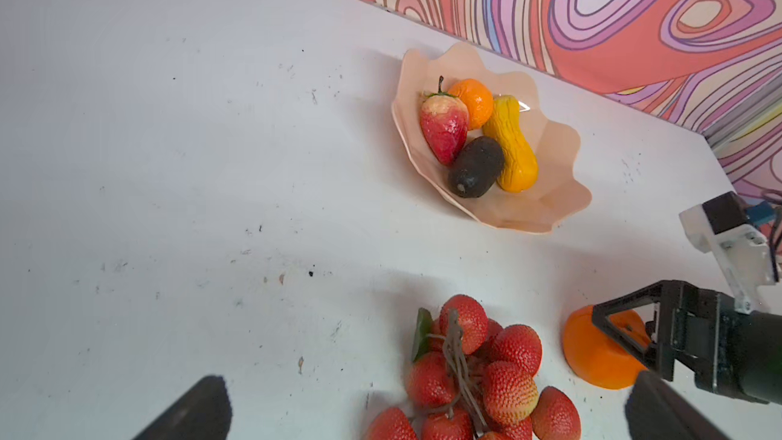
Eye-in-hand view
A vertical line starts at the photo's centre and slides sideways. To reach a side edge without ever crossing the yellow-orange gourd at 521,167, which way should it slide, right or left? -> left
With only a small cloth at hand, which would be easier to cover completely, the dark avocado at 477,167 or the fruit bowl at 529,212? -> the dark avocado
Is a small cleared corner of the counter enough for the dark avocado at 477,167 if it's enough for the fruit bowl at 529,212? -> yes
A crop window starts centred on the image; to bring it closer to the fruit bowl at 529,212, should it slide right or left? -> right
